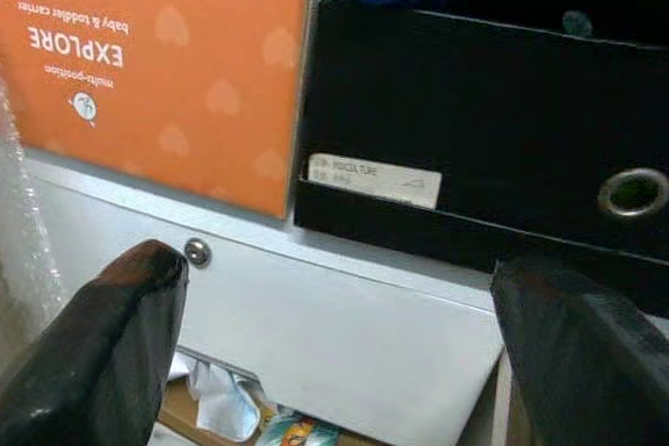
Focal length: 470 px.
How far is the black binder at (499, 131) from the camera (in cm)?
22.9
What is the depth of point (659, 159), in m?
0.20
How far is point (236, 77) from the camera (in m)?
0.25
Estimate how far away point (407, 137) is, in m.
0.23
